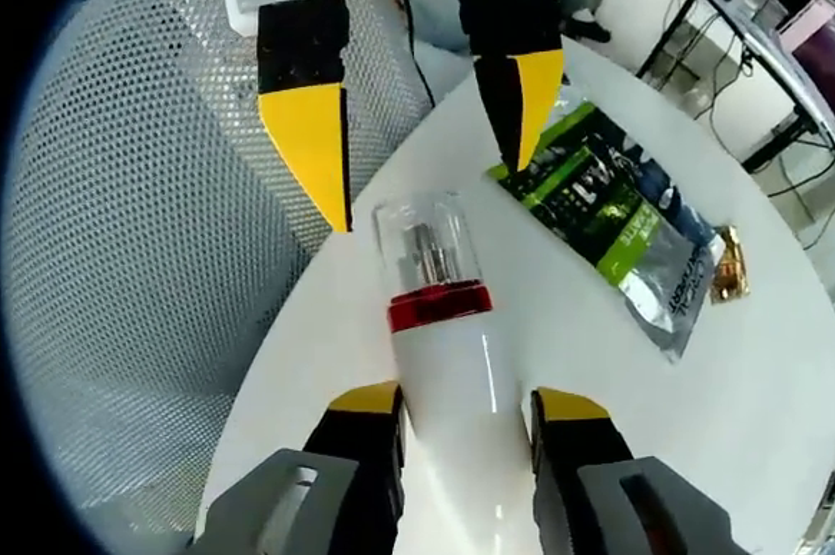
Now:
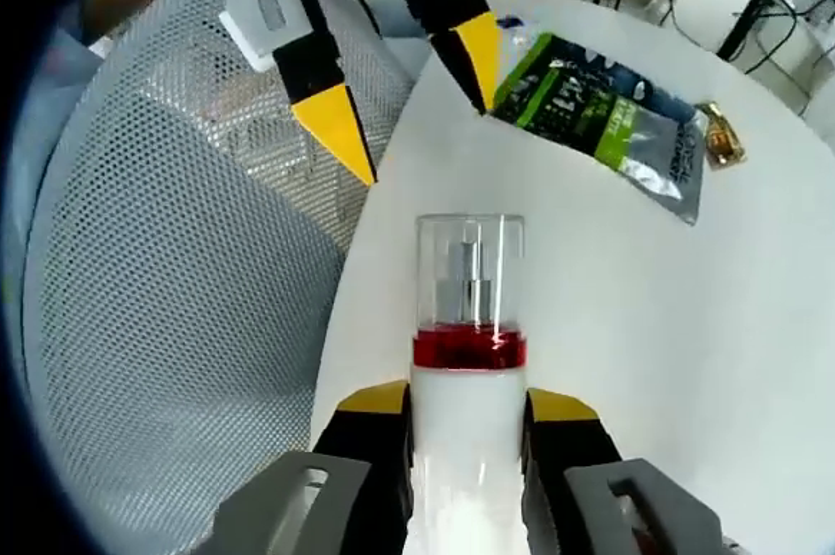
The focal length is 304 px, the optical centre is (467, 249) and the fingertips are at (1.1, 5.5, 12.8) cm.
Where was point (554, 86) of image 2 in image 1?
[580, 168]
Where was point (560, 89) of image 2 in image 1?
[585, 173]
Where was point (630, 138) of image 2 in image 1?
[643, 252]
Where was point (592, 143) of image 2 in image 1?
[599, 249]
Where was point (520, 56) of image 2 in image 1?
[554, 120]
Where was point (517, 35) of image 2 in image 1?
[560, 95]
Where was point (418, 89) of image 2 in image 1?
[431, 121]
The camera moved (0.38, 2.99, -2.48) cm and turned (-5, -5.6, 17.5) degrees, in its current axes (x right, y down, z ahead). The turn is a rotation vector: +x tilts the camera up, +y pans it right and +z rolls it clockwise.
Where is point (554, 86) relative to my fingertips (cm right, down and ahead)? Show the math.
Same point in image 1: (580, 168)
Lens distortion: too large to triangulate
Depth by eye ≈ 18.5 cm
Right of the camera ≈ 6.1 cm
Down from the camera ≈ -11.5 cm
From the fingertips = (right, down, depth) − fingertips = (6.1, -11.5, 18.5) − (1.1, 5.5, 12.8) = (5.0, -17.0, 5.7) cm
Between the fingers? no
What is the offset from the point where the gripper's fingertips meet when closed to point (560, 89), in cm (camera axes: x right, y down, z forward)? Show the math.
Same point in image 1: (585, 173)
Lens distortion: too large to triangulate
Depth by eye ≈ 18.4 cm
Right of the camera ≈ 6.5 cm
Down from the camera ≈ -11.3 cm
From the fingertips = (right, down, depth) − fingertips = (6.5, -11.3, 18.4) − (1.1, 5.5, 12.8) = (5.4, -16.8, 5.6) cm
Between the fingers? no
